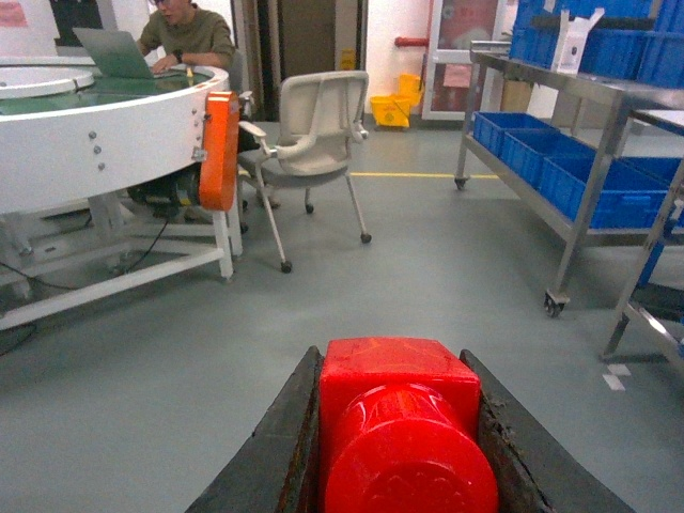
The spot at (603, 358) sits 159 cm from the camera.
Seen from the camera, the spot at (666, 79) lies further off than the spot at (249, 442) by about 147 cm.
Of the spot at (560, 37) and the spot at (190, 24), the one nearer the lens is the spot at (560, 37).
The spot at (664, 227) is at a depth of 129 cm.
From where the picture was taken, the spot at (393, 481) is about 6 cm away.
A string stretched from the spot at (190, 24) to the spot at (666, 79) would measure 218 cm.
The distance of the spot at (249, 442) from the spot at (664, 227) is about 158 cm.
